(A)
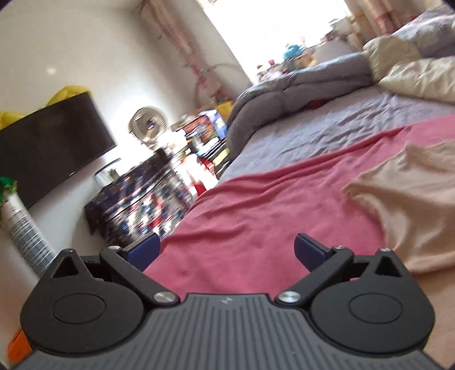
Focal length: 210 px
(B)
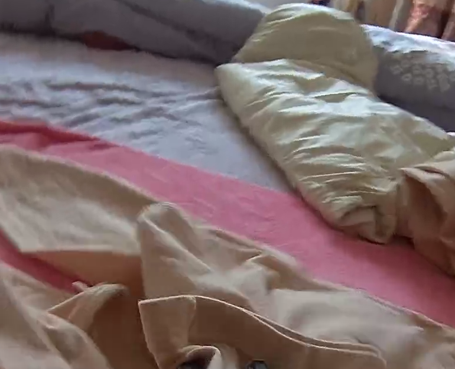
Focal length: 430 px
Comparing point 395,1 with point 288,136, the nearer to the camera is point 288,136.
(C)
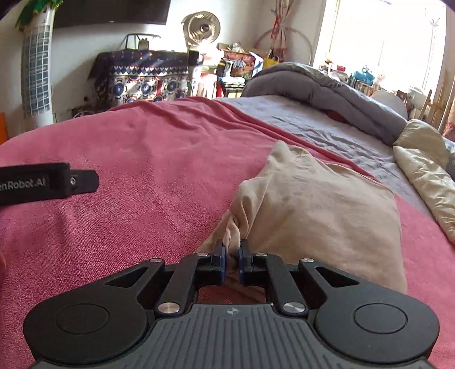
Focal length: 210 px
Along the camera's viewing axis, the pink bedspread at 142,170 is 0.22 m out.
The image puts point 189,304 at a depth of 0.06 m.
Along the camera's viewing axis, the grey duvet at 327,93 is 0.80 m out.
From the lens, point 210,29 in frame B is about 0.91 m away.
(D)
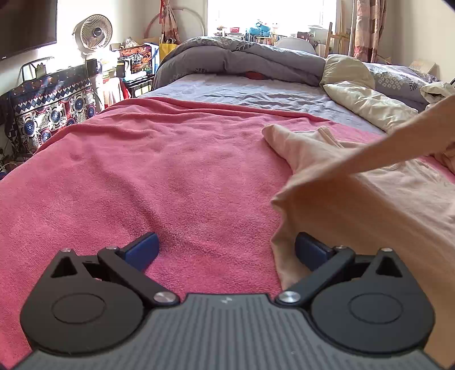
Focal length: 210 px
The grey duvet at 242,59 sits 0.81 m from the camera.
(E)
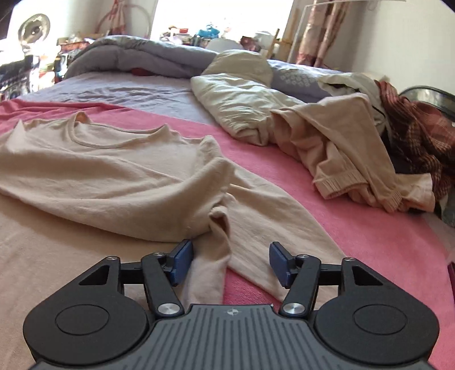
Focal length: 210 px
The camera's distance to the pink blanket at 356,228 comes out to 0.25 m.
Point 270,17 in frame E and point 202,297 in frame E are 3.26 m apart.
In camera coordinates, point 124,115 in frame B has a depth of 0.54 m.
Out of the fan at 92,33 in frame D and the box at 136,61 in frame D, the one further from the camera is the box.
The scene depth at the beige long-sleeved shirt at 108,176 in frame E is 0.19 m.
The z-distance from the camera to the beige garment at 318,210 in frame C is 0.18 m.
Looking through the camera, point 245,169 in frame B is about 0.49 m away.
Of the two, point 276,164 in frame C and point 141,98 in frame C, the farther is point 141,98 in frame C.
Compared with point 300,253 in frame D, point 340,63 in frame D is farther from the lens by 0.61 m.
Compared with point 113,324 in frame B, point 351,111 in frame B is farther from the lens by 0.39 m.
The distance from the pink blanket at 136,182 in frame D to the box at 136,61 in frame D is 1.86 m.
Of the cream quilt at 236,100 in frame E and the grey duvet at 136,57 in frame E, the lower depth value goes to the cream quilt.
